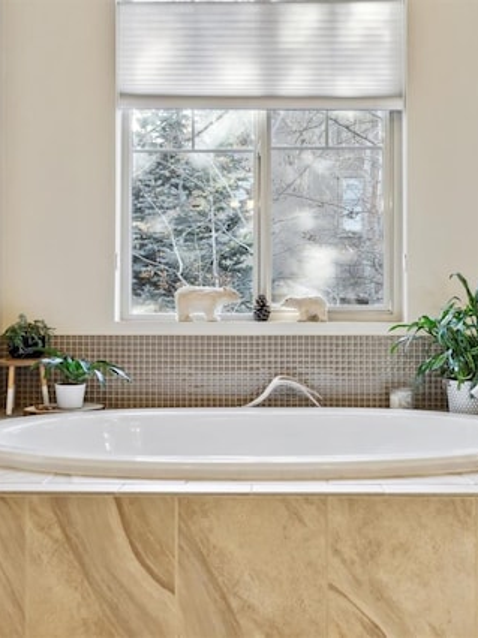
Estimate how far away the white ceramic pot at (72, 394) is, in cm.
246.1
